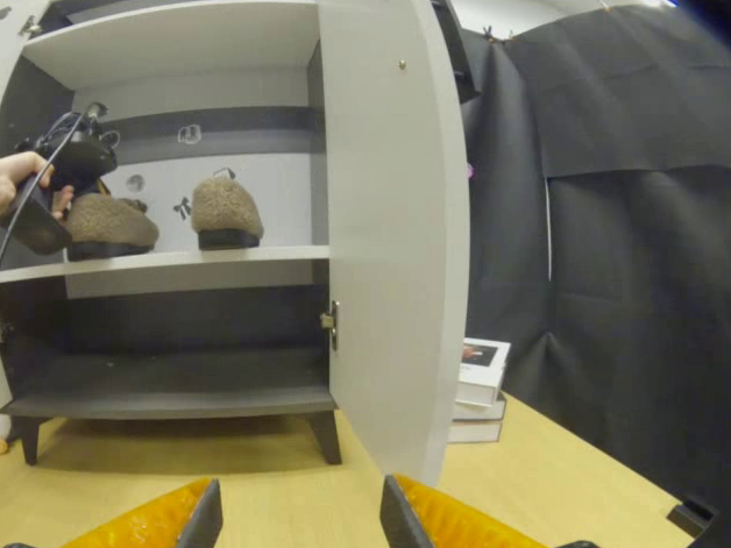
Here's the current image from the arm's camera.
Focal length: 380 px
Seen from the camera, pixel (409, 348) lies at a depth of 24 centimetres.
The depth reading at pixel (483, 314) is 108 centimetres.
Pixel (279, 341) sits 68 centimetres from the camera.
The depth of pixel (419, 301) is 23 centimetres.
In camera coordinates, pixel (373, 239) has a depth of 30 centimetres.
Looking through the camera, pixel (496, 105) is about 105 centimetres away.
